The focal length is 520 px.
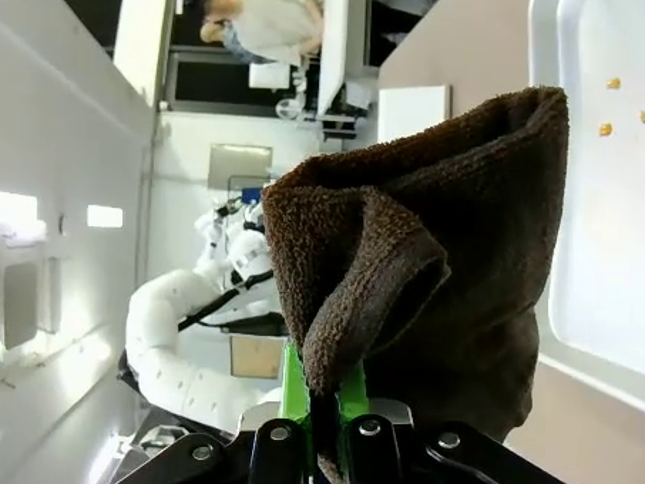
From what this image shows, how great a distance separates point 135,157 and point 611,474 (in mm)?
5766

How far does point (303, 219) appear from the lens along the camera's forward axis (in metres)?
0.12

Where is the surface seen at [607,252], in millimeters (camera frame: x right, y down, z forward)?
(226, 11, 371)

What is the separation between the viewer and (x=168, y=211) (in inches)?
229.04

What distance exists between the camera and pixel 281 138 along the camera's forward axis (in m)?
5.91

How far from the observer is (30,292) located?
3059 millimetres

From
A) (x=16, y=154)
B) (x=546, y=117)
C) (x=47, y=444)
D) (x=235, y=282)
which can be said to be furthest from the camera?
(x=47, y=444)

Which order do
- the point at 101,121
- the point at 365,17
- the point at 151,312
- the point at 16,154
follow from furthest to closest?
the point at 101,121 > the point at 16,154 > the point at 365,17 > the point at 151,312

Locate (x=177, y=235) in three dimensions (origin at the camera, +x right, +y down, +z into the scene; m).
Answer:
(-1.669, -0.066, 5.834)

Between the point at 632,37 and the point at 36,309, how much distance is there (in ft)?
11.85

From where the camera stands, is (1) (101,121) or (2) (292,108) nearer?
(1) (101,121)

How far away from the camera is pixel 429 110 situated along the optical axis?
75.1cm

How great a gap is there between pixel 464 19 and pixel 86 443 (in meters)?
4.46

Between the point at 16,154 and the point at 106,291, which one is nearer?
the point at 16,154

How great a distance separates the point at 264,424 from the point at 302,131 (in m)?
5.97

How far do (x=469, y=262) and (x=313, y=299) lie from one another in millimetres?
39

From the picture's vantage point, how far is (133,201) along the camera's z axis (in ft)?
17.95

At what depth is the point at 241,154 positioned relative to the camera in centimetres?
586.6

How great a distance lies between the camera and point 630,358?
1.087ft

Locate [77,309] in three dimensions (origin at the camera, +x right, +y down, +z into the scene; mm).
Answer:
(-1998, 571, 3921)

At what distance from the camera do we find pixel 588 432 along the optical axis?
374 millimetres

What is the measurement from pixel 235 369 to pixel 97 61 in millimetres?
2858

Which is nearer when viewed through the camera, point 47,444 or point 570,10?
point 570,10
